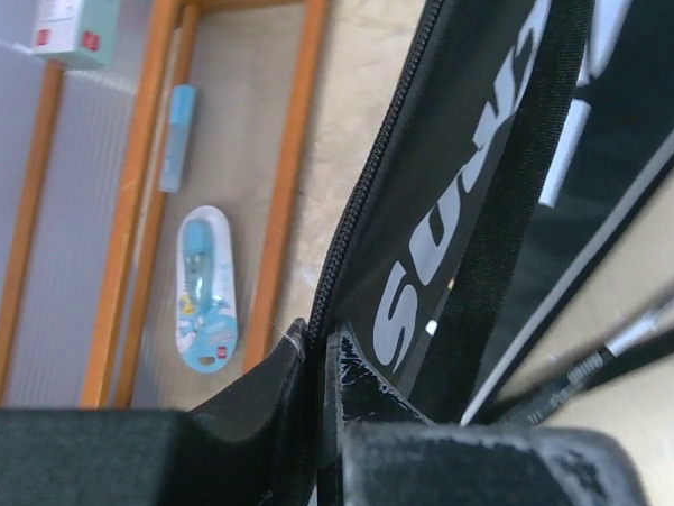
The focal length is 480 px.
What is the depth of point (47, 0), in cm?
37.7
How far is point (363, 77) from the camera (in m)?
0.458
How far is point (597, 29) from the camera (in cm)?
36.0
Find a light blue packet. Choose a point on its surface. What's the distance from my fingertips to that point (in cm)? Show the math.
Where the fingertips would meet: pixel (326, 327), depth: about 14.8 cm
Light blue packet: pixel (209, 293), depth: about 48.5 cm
Forward = object depth - fingertip depth = 48.5 - 14.8 = 33.7 cm
Right of the fingertips: about -13.6 cm
Down from the fingertips: about 2.3 cm
Straight-line distance = sqrt(forward^2 + right^2 + down^2) = sqrt(33.7^2 + (-13.6)^2 + 2.3^2) = 36.4 cm
